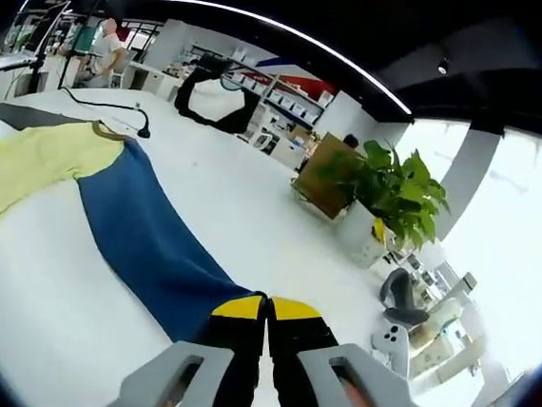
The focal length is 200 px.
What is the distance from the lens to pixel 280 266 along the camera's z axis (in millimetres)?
323

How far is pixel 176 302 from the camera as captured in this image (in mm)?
164

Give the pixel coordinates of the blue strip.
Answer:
[150, 235]

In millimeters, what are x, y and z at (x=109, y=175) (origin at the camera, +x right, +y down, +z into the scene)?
(-257, -46, 242)

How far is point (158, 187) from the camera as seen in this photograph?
305mm

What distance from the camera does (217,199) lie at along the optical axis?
1.281 ft

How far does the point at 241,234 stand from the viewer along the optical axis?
1.119 feet

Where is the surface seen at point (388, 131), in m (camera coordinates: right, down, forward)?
(2.795, -1.709, 3.963)

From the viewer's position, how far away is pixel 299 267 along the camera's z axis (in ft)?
1.16

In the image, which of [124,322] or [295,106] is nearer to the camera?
[124,322]

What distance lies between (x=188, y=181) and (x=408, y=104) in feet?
13.89

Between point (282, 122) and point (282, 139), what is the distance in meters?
0.66

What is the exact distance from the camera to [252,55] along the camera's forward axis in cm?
427.3

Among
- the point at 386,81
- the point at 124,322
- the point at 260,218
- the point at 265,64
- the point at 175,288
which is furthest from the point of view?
the point at 265,64

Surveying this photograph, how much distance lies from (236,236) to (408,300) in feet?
1.49

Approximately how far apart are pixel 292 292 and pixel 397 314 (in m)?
0.26

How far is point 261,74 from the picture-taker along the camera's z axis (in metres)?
4.40

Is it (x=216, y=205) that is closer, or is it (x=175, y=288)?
(x=175, y=288)
